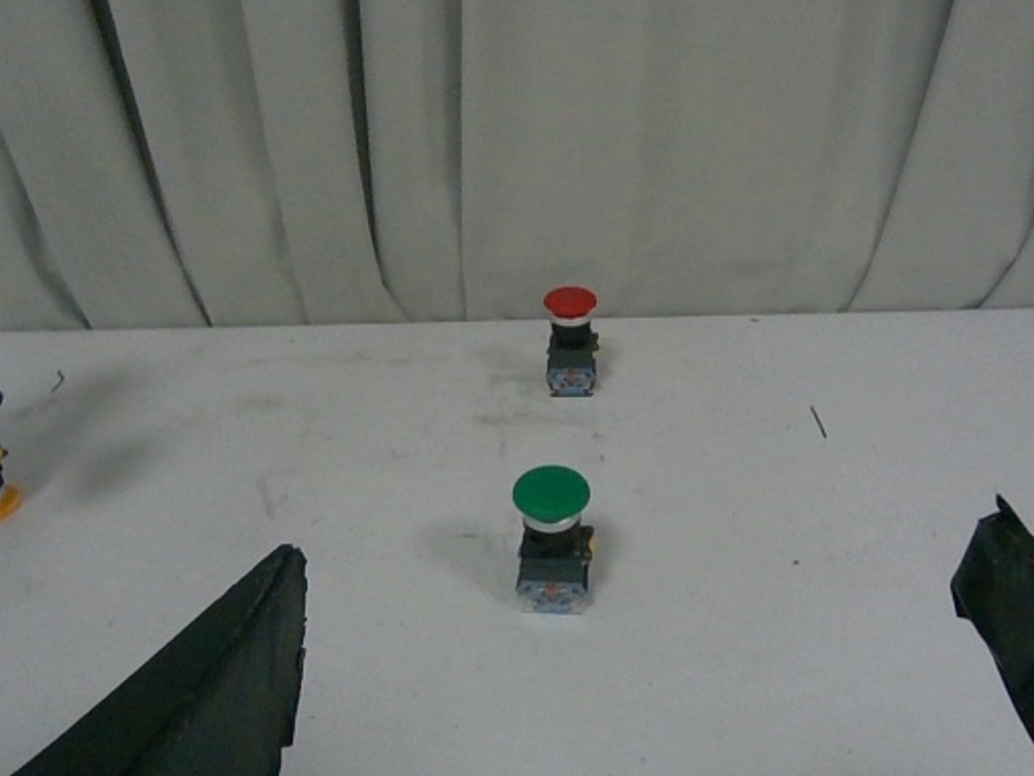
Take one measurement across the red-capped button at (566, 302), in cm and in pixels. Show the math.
Physical span: about 3.6 cm
Endpoints: (544, 302), (595, 302)
Span in the image = 595 - 544 = 51 px
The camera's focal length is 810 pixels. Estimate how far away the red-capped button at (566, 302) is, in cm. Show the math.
Depth = focal length * physical span / span in the image = 810 * 3.6 / 51 = 57.2 cm
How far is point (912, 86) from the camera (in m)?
0.595
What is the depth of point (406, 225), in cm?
64.5
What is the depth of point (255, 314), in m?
0.704
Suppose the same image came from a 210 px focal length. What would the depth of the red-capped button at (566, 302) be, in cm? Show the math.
Depth = focal length * physical span / span in the image = 210 * 3.6 / 51 = 14.8 cm
